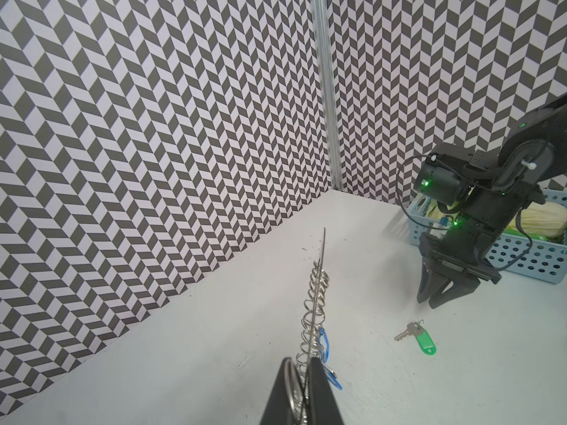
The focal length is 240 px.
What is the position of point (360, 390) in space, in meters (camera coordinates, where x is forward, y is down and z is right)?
(0.339, 0.250, 0.115)

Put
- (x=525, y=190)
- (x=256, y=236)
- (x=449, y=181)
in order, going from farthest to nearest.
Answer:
(x=256, y=236) → (x=449, y=181) → (x=525, y=190)

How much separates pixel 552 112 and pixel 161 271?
666 mm

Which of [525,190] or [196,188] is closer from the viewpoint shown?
[525,190]

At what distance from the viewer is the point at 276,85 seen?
2.081 ft

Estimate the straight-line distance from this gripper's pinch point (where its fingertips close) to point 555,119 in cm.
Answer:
31.0

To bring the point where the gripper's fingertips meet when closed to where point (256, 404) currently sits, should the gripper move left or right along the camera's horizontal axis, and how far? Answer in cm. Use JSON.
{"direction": "left", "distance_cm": 4.5}

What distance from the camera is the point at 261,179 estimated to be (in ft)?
2.205

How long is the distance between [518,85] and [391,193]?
35.8cm

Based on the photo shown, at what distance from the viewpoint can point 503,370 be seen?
319 millimetres

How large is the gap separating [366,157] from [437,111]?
22.3cm

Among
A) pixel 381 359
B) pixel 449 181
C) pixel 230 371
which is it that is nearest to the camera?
pixel 449 181

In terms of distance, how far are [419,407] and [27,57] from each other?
2.345 feet

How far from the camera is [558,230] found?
16.83 inches

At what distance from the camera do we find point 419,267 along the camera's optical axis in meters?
0.503

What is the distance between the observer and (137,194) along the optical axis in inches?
19.15

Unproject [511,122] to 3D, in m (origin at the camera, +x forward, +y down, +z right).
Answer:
(0.499, -0.178, 0.480)

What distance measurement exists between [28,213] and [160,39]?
352 mm

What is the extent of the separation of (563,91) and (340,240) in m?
0.497

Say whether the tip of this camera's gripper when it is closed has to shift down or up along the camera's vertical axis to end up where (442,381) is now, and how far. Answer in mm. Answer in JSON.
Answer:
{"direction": "down", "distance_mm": 174}

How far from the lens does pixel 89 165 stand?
43.1 centimetres

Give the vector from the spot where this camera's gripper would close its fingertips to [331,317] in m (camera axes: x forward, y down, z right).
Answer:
(0.356, 0.135, 0.090)

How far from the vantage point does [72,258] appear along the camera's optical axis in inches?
17.43

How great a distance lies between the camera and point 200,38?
19.58 inches

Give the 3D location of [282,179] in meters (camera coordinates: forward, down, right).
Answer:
(0.725, -0.089, 0.002)

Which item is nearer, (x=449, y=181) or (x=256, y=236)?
(x=449, y=181)

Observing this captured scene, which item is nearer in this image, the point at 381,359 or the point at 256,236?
the point at 381,359
